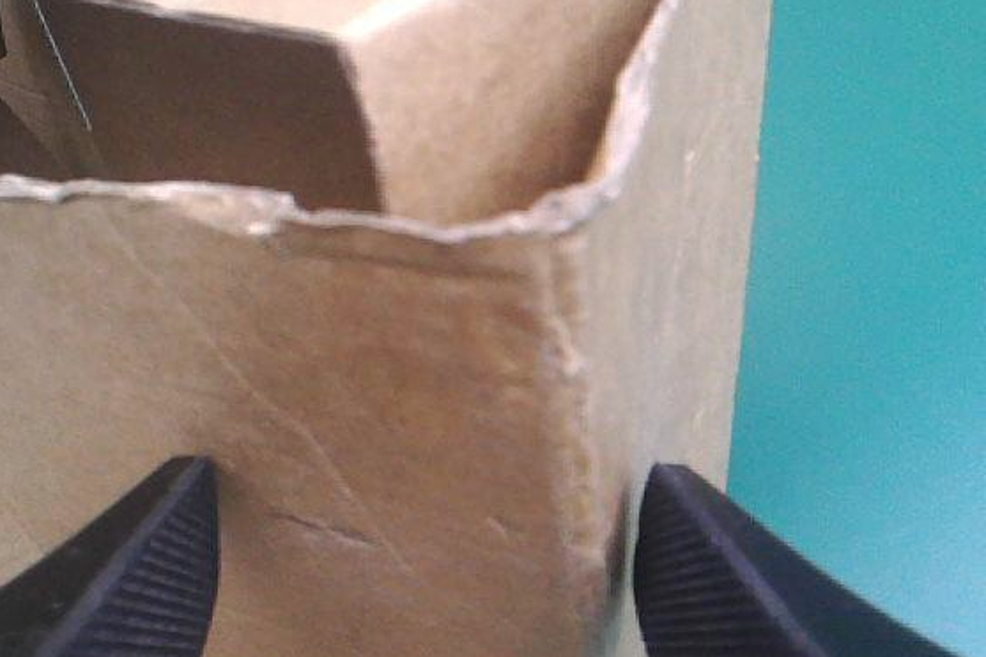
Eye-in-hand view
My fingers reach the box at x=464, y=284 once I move 3 millimeters right, 46 millimeters up and 28 millimeters back.
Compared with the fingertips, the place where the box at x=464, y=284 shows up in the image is higher.
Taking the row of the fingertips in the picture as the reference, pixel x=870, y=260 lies above it.
